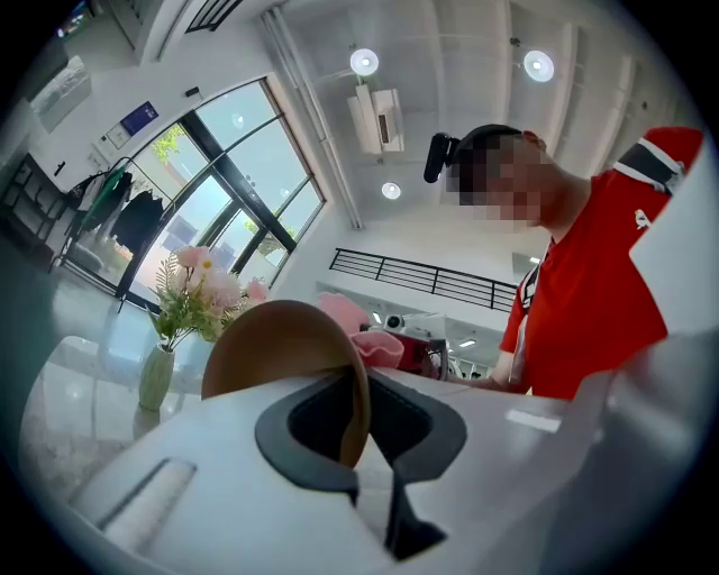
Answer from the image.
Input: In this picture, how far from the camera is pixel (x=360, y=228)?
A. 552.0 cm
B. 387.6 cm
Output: A.
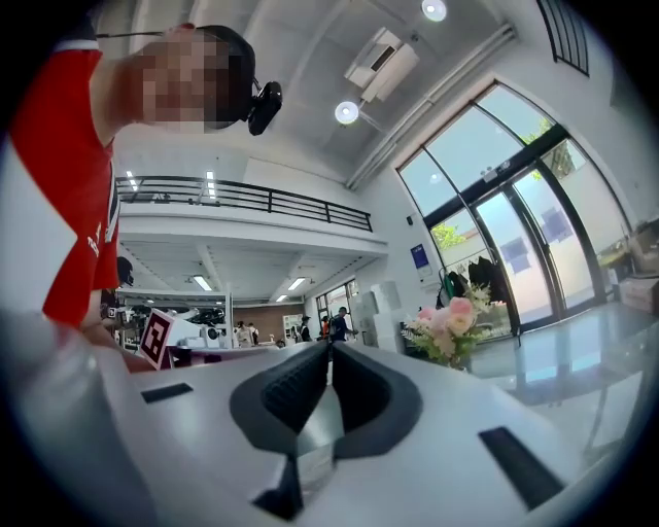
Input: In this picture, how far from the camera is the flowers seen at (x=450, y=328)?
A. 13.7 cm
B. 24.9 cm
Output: B.
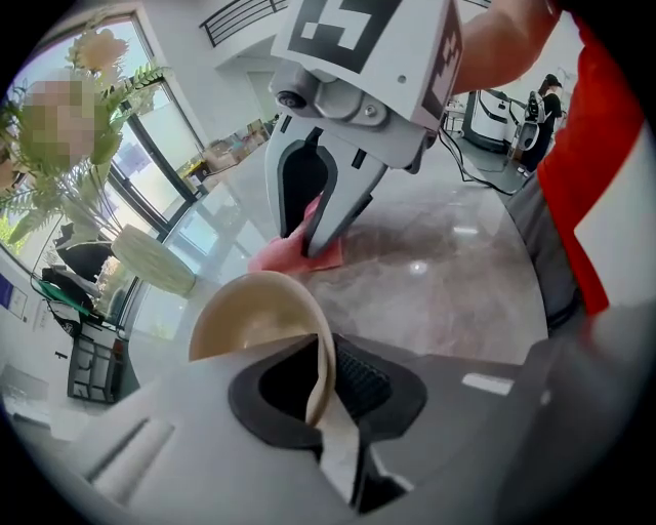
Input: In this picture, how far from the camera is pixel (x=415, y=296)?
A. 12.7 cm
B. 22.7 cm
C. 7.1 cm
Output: A.
